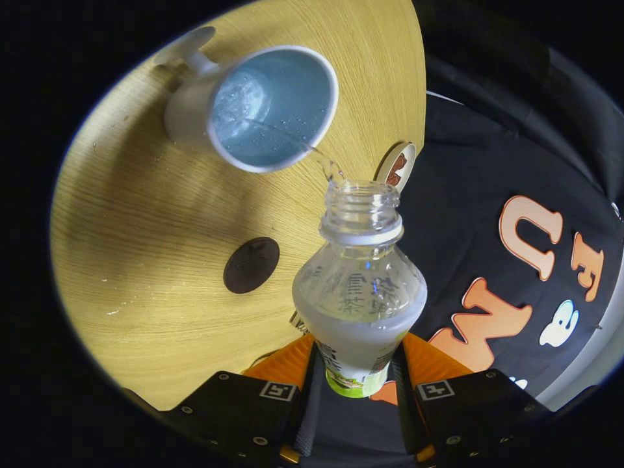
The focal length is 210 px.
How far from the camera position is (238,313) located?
0.339 metres

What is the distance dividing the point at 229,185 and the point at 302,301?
0.161 metres

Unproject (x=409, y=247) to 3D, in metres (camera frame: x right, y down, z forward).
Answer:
(0.309, 0.048, 0.626)

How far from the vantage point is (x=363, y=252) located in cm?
7.7

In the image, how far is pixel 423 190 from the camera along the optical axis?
0.661 meters

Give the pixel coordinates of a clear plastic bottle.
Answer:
[359, 292]

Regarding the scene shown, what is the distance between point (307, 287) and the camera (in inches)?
3.44

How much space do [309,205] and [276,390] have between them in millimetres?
297

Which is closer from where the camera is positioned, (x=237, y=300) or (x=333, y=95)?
(x=333, y=95)

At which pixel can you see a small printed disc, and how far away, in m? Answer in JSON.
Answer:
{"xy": [396, 166], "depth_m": 0.459}

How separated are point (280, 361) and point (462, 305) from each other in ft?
2.127

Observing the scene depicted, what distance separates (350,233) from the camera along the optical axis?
2.90 inches

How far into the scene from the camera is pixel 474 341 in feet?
1.463

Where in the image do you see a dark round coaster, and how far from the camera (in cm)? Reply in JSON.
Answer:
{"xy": [251, 264], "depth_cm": 29.6}

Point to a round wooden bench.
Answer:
(132, 259)

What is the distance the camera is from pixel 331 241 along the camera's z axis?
0.265 ft

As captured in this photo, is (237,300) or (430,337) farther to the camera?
(430,337)

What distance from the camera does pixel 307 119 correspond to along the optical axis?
9.9 cm

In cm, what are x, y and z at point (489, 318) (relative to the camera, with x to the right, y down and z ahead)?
(54.3, 31.3, 44.8)

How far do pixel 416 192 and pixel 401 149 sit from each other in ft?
1.019

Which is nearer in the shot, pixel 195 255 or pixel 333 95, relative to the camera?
pixel 333 95

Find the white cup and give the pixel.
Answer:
(262, 107)
